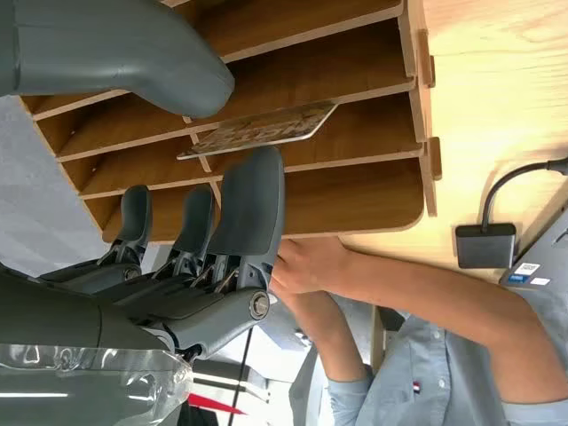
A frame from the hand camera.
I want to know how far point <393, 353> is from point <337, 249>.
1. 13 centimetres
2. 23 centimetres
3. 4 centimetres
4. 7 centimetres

2.

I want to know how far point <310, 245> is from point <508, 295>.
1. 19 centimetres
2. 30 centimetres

1.

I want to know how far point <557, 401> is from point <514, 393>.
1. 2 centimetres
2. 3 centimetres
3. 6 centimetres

2.

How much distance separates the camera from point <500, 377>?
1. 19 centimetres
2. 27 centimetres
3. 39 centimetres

3.

